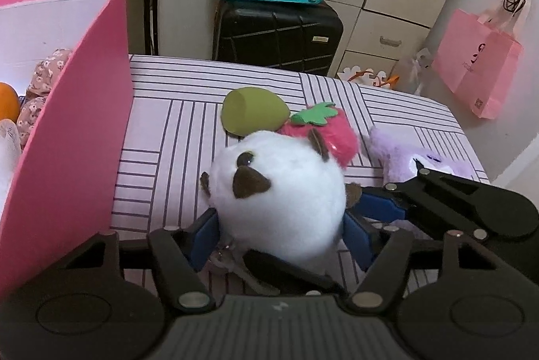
The width across the round white plush toy near [276, 191] works out to 3 inches.
Out of the black suitcase near [280, 35] and the pink box near [59, 202], closest to the camera is the pink box.
Of the round white plush toy near [276, 191] and the pink bag near [478, 55], the one in front from the camera's view is the round white plush toy.
